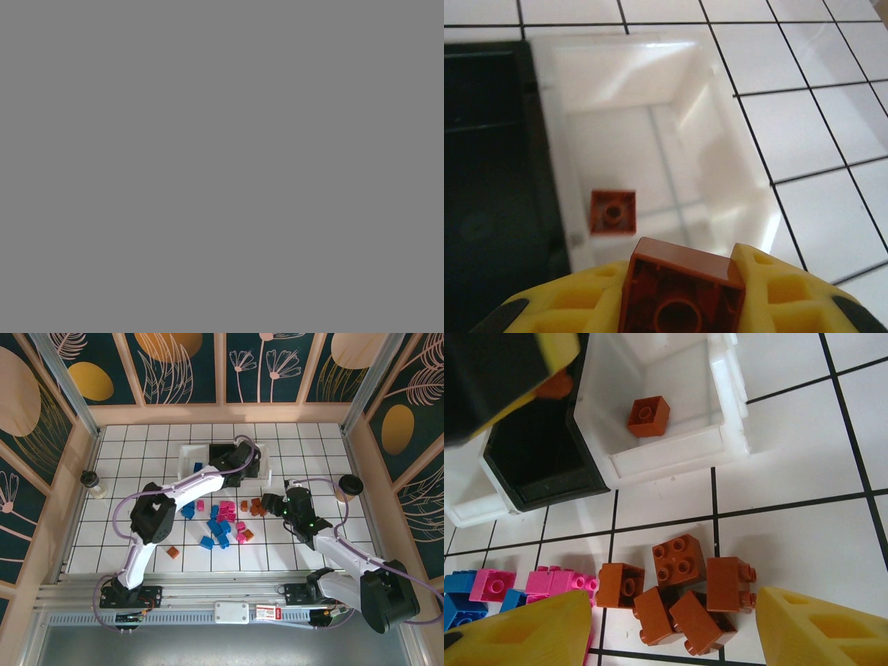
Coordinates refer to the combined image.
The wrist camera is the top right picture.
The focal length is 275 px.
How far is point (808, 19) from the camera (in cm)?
36.8
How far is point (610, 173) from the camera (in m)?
0.225
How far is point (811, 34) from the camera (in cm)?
35.7
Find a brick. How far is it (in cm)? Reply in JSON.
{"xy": [683, 267], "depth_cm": 6.7}
